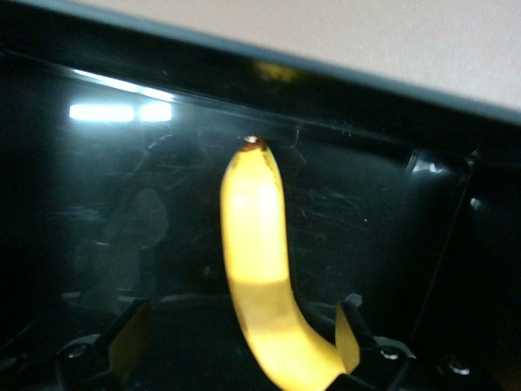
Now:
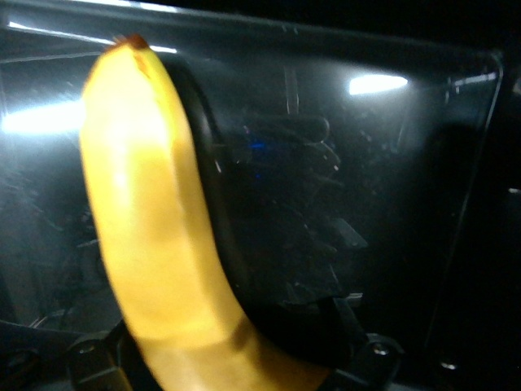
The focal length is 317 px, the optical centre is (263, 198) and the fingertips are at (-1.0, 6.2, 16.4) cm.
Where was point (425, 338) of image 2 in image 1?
[411, 332]
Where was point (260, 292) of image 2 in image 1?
[306, 297]
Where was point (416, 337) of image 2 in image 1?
[405, 331]
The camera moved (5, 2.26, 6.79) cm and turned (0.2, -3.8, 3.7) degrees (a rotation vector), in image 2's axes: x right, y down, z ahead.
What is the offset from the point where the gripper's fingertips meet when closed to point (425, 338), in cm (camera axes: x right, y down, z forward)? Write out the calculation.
Same point in image 1: (411, 332)
Lens distortion: small, but the shift is too small to rely on once the turn is undone
Depth by eye: about 14.6 cm
Right of the camera = (x - centre x) * depth / focal length = (425 - 263) * 14.6 / 317 = 7.5 cm
Down from the camera = (y - centre y) * depth / focal length = (338 - 198) * 14.6 / 317 = 6.4 cm
From the fingertips = (right, down, depth) - fingertips = (7.5, 6.4, 14.6) - (-1.0, 6.2, 16.4) = (8.5, 0.2, -1.8) cm
Is that point where the fingertips would close? no
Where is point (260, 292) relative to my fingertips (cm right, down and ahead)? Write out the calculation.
Same point in image 1: (306, 297)
Lens distortion: small
Corrected for the turn = (306, 297) rotated by (-0.2, 3.8, -3.7) degrees = (334, 296)
Shift in x = 334 - 260 = 74 px
Pixels from centre = 334 - 263 = 71 px
Depth = (focal length * move right - pixels from centre * move ahead) / shift = (317 * 5 - 71 * 6.79) / 74 = (1585 - 482.09) / 74 = 1102.91 / 74 = 14.9 cm
Right of the camera = (x - centre x) * depth / focal length = (260 - 263) * 14.9 / 317 = -0.1 cm
Down from the camera = (y - centre y) * depth / focal length = (292 - 198) * 14.9 / 317 = 4.4 cm
From the fingertips = (right, down, depth) - fingertips = (-0.1, 4.4, 14.9) - (-1.0, 6.2, 16.4) = (0.9, -1.8, -1.5) cm
Is that point where the fingertips would close? no
